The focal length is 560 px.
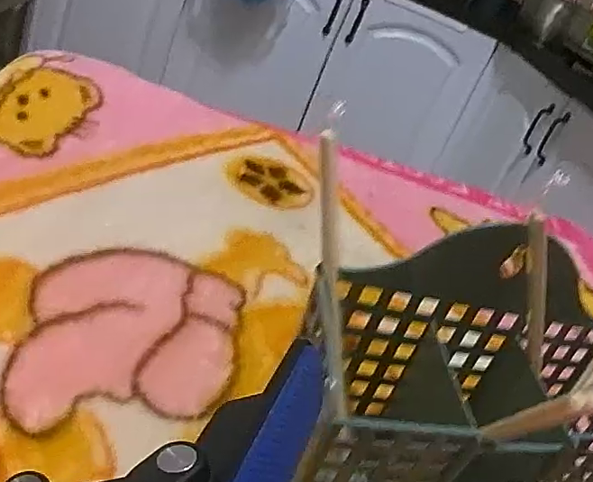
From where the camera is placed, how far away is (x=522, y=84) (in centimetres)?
118.1

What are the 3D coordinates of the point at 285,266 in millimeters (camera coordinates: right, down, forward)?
(-9, 19, 434)

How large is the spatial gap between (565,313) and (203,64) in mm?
1309

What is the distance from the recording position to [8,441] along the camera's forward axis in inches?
9.36

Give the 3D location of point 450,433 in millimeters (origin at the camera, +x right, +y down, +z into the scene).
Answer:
(54, 72, 193)

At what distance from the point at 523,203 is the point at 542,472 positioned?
94.0 cm

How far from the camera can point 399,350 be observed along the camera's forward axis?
266mm

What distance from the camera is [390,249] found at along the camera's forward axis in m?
0.503

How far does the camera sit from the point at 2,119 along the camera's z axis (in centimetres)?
46.0

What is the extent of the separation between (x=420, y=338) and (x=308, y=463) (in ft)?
0.295

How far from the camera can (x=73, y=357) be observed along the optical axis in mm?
295

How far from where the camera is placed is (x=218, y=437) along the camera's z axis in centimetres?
9.2

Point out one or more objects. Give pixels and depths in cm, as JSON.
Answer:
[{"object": "dark perforated utensil holder", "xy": [422, 456], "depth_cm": 20.0}]

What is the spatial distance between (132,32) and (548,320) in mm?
1365

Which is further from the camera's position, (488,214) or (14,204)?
(488,214)

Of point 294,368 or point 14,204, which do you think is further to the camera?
point 14,204

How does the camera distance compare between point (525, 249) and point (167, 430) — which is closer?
point (525, 249)

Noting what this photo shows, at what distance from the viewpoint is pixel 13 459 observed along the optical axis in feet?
0.757
